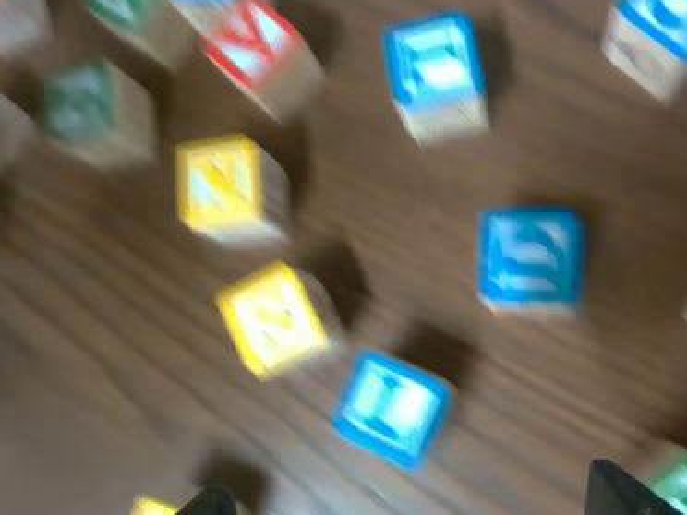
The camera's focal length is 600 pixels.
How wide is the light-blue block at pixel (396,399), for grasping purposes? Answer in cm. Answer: 3.3
